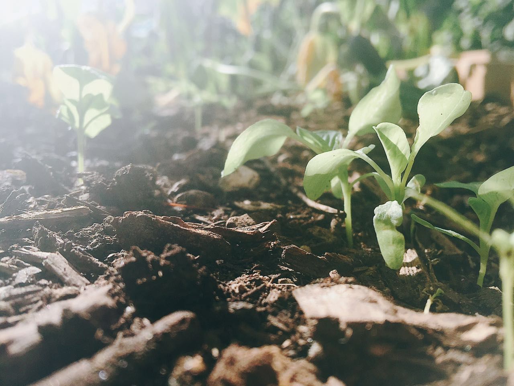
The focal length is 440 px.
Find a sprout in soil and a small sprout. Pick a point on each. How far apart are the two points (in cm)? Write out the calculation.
Sprout in soil: pixel (398, 163), depth ≈ 12.7 cm
Small sprout: pixel (325, 144), depth ≈ 14.6 cm
Offset in the image plane ≈ 2.0 cm
Depth offset = 14.6 - 12.7 = 1.9 cm
Distance = √(offset in the image plane² + depth offset²) = √(2.0² + 1.9²) = 2.8 cm
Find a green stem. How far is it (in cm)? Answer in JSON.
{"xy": [453, 215], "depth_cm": 11.6}
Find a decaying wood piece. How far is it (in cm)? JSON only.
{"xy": [165, 235], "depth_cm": 13.4}
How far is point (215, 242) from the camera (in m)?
0.14
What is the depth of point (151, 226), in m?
0.13
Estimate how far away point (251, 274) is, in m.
0.13
